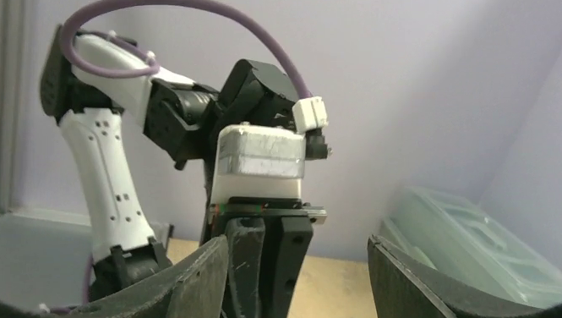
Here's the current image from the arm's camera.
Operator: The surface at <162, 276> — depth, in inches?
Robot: Approx. 3.9 inches.
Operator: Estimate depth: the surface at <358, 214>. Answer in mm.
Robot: Approx. 874 millimetres.
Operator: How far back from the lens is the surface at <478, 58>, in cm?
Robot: Approx. 77.8 centimetres.
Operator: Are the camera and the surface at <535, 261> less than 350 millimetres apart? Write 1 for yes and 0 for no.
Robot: 0
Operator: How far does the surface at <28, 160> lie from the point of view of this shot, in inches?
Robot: Approx. 27.5 inches.
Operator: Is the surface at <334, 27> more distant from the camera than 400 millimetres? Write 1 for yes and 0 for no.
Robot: 1
